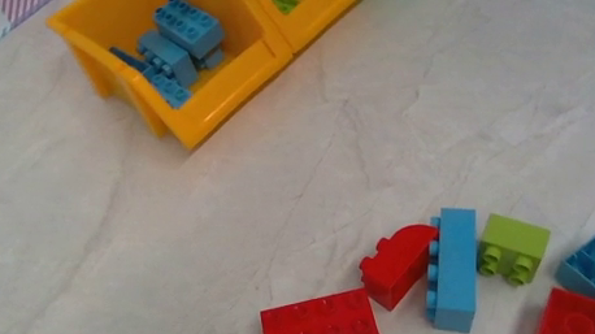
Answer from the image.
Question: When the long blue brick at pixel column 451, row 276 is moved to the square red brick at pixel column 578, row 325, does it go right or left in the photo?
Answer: right

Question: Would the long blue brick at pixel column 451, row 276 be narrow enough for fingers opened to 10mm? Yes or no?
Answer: no

